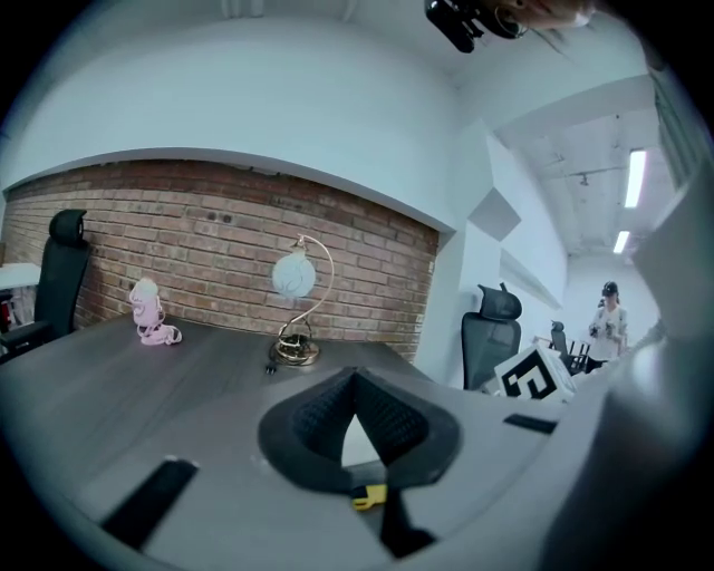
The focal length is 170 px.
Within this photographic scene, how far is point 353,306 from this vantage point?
777 millimetres

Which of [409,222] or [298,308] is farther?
[409,222]

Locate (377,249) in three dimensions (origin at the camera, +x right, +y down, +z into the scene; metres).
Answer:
(0.102, -0.174, 0.799)

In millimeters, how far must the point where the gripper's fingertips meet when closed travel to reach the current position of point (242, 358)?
502

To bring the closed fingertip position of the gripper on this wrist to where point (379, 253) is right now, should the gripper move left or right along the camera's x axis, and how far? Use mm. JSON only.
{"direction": "right", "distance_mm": 105}

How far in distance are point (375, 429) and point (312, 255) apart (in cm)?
68.1

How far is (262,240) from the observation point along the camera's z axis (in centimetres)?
61.8

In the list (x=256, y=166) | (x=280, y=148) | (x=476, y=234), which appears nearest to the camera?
(x=280, y=148)

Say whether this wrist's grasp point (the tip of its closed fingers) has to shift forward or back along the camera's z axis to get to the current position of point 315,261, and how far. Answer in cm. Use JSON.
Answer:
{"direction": "forward", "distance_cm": 59.1}

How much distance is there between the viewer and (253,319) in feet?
2.056

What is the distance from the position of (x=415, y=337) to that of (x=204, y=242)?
1137mm

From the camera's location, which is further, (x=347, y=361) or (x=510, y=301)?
(x=510, y=301)

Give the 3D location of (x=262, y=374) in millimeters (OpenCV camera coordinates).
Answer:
(-251, 239, 387)

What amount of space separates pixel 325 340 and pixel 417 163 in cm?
95.4

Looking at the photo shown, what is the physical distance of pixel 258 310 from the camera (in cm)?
63.1

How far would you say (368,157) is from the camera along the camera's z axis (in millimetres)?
601

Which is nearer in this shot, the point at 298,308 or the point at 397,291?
the point at 298,308

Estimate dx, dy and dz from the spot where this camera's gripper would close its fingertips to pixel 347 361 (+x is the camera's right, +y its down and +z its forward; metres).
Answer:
(-0.040, 0.220, 0.459)

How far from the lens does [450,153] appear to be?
776 millimetres

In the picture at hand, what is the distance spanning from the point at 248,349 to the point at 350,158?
2.616 ft

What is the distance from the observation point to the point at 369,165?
0.607 m

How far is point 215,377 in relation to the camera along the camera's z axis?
308 mm

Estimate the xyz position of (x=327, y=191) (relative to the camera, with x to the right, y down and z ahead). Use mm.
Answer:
(-130, -420, 689)

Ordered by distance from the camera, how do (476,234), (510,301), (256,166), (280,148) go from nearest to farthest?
(280,148)
(256,166)
(510,301)
(476,234)

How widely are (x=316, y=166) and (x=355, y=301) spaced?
58.5 centimetres

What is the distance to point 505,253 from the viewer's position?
3.322ft

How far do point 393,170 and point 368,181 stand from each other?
14.8cm
